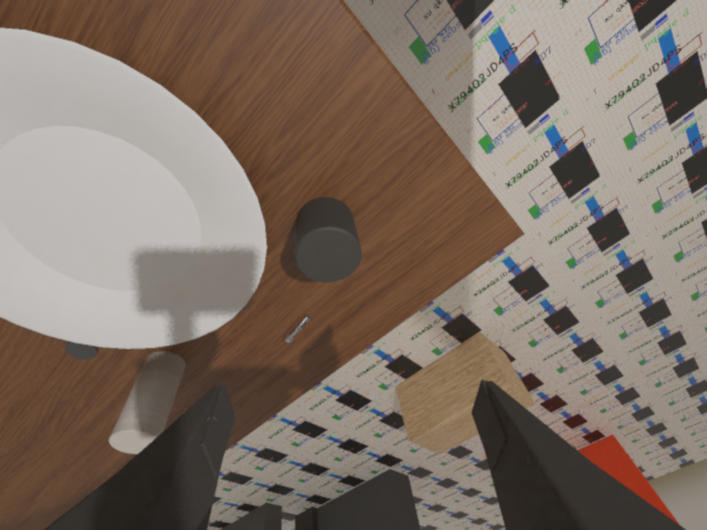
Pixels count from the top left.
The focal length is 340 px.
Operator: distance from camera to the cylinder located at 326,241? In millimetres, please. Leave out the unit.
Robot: 186
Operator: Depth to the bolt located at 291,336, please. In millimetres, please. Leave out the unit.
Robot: 276
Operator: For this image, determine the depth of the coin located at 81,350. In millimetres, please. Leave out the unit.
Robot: 264
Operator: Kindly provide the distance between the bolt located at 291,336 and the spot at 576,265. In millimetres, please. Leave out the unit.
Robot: 1518
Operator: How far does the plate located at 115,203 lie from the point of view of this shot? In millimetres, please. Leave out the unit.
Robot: 197
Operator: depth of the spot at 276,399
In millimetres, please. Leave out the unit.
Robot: 334
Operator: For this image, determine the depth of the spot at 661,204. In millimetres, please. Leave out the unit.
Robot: 1293
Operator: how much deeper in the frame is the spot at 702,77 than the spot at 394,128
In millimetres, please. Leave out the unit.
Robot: 835
